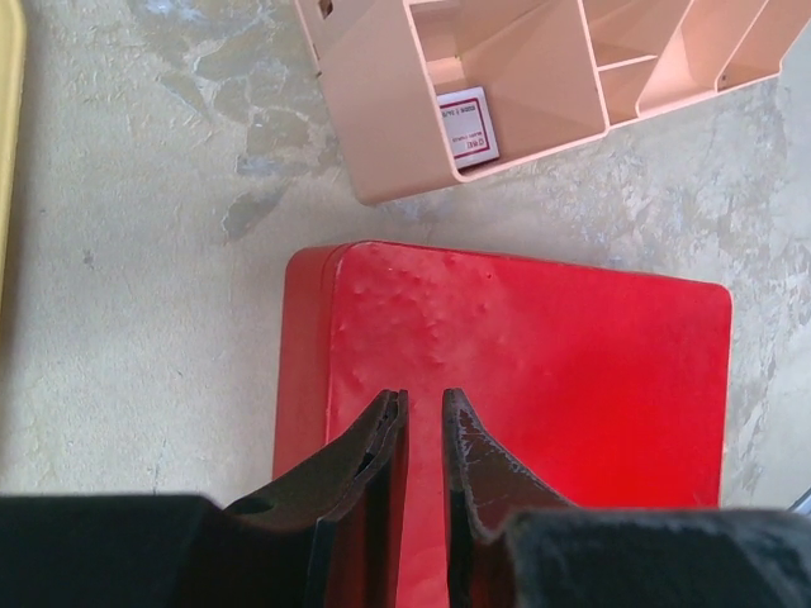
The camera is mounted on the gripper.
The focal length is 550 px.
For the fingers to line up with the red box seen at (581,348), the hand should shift 69 mm right.
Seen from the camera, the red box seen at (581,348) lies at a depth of 259 mm.
